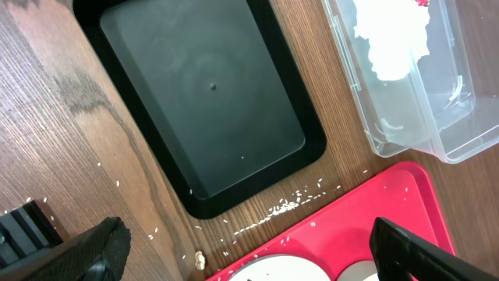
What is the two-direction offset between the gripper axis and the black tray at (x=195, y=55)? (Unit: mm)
left: 66 mm and up: 32 mm

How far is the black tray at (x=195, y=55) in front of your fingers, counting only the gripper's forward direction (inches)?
9.7 in

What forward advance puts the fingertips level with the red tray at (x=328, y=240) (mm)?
200 mm

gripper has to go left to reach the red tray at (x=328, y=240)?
nope

